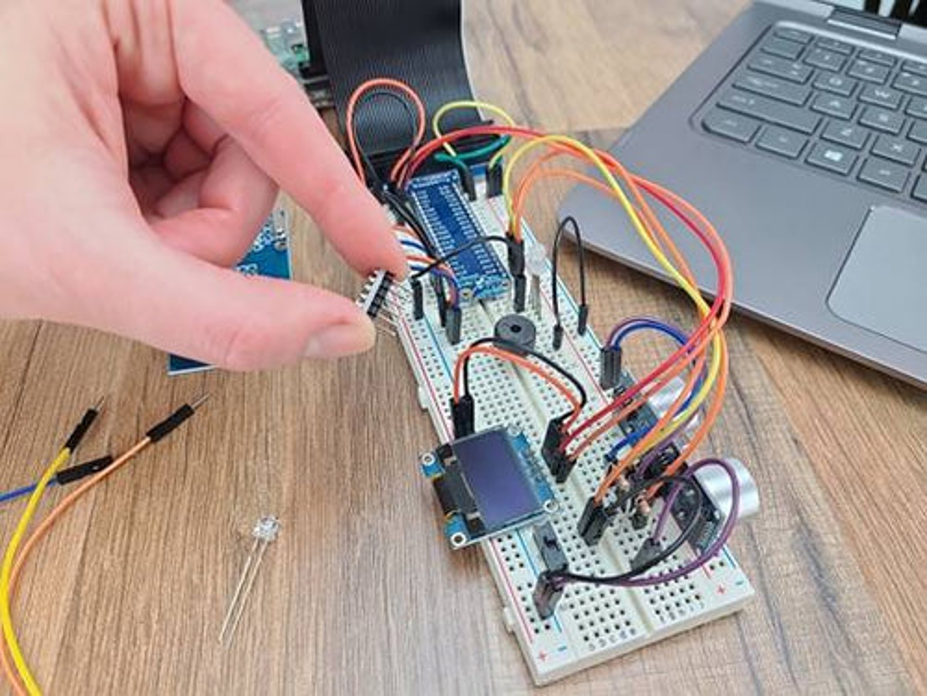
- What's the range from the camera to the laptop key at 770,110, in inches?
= 16
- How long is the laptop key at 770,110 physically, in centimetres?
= 4
